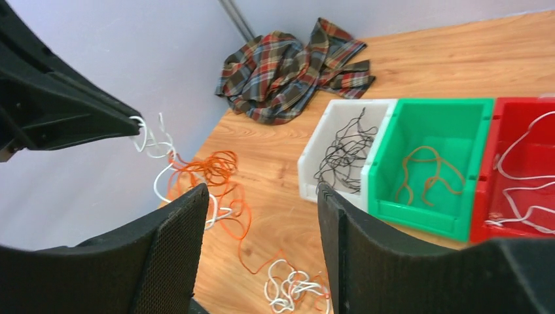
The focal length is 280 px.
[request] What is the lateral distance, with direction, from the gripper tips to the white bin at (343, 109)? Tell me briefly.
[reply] Looks like 0.127 m right.
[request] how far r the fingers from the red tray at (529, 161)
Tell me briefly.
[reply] 0.394 m.
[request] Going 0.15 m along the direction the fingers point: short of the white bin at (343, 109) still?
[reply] yes
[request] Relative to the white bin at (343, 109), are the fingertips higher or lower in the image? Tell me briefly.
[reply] The fingertips are lower in the image.
